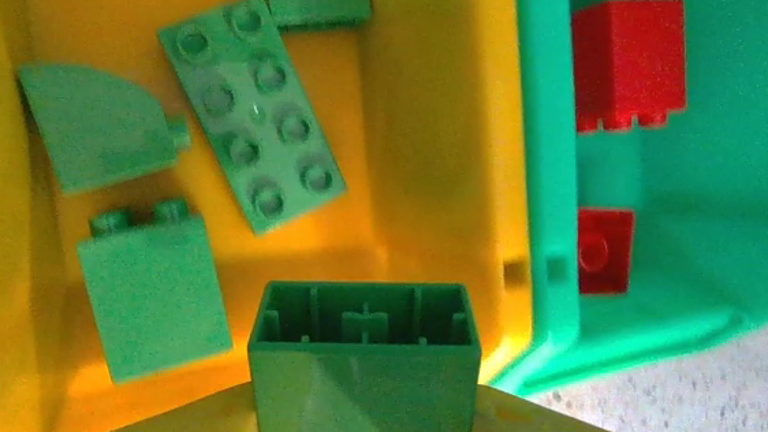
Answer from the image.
### A box must be placed so both the green brick at (152, 274) and the green lego at (364, 369) are to its right in the image. Which one should it sit just beside, the green brick at (152, 274) or the green lego at (364, 369)? Format: JSON
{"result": "the green brick"}

### To narrow the gap between the green brick at (152, 274) and the green lego at (364, 369) by nudging only the green lego at (364, 369), which side of the green lego at (364, 369) do you touch, right or left, in the camera's view? Format: JSON
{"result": "right"}

### If the green brick at (152, 274) were perfectly sharp in this shot, would any blur on the green lego at (364, 369) come from it being behind the focus or in front of the focus? Format: JSON
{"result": "in front of the focus"}

### In 'the green brick at (152, 274) is ___ the camera than the green lego at (364, 369)', which phrase, closer to or farther from, would make the sentence right? Format: JSON
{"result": "farther from"}

